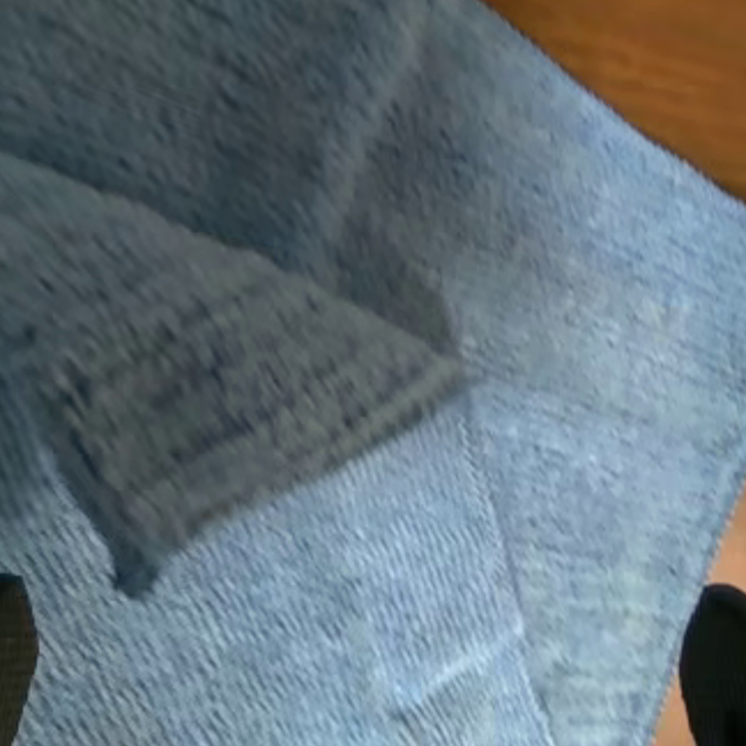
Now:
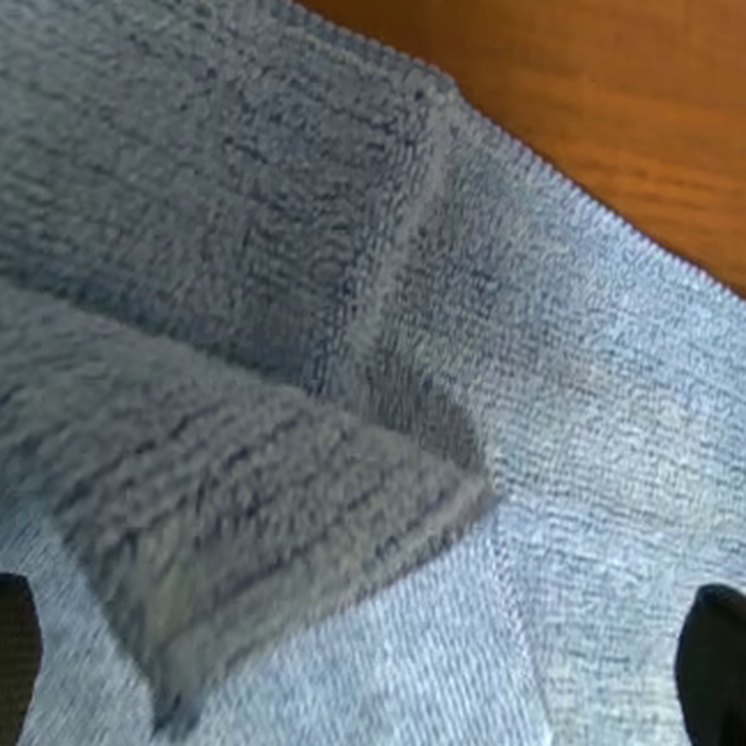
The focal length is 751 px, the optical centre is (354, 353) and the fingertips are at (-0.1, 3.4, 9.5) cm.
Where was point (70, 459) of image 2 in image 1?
[20, 303]
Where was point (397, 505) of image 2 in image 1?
[366, 376]
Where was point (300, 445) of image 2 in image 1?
[265, 310]
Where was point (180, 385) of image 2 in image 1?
[139, 243]
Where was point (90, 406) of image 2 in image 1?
[42, 256]
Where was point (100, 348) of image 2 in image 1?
[51, 201]
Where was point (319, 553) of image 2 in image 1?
[286, 417]
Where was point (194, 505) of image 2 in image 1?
[153, 359]
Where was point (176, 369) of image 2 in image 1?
[134, 228]
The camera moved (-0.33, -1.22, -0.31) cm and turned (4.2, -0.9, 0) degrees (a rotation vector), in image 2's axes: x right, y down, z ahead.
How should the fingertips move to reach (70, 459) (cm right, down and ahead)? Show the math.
Same point in image 1: (20, 303)
Lens distortion: small
With the camera's turn undone = (20, 303) rotated by (-4.2, 0.9, 0) degrees = (35, 358)
Shift in y = 358 − 459 = -101 px
Pixels from centre = 358 − 353 = 5 px
Depth = (focal length × move down − pixels from centre × move ahead) ÷ shift = (751 × (-1.22) − 5 × (-0.31)) ÷ (-101) = (-916.22 − (-1.55)) ÷ (-101) = -914.67 ÷ (-101) = 9.1 cm
Right of the camera = (x − centre x) × depth ÷ focal length = (70 − 354) × 9.1 ÷ 751 = -3.4 cm
Down from the camera = (y − centre y) × depth ÷ focal length = (459 − 353) × 9.1 ÷ 751 = 1.3 cm
Offset = (right, down, depth) − fingertips = (-3.4, 1.3, 9.1) − (-0.1, 3.4, 9.5) = (-3.3, -2.1, -0.4) cm
Would closing now pinch that exact spot? no
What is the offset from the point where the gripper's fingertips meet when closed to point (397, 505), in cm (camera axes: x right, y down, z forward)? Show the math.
Same point in image 1: (366, 376)
Lens distortion: small
With the camera's turn undone = (366, 376) rotated by (-4.2, 0.9, 0) degrees = (378, 431)
Shift in y = 431 − 505 = -74 px
Pixels from centre = 431 − 353 = 78 px
Depth = (focal length × move down − pixels from centre × move ahead) ÷ shift = (751 × (-1.22) − 78 × (-0.31)) ÷ (-74) = (-916.22 − (-24.18)) ÷ (-74) = -892.04 ÷ (-74) = 12.1 cm
Right of the camera = (x − centre x) × depth ÷ focal length = (397 − 354) × 12.1 ÷ 751 = 0.7 cm
Down from the camera = (y − centre y) × depth ÷ focal length = (505 − 353) × 12.1 ÷ 751 = 2.4 cm
Offset = (right, down, depth) − fingertips = (0.7, 2.4, 12.1) − (-0.1, 3.4, 9.5) = (0.8, -1.0, 2.6) cm
Would closing now pinch that exact spot? no
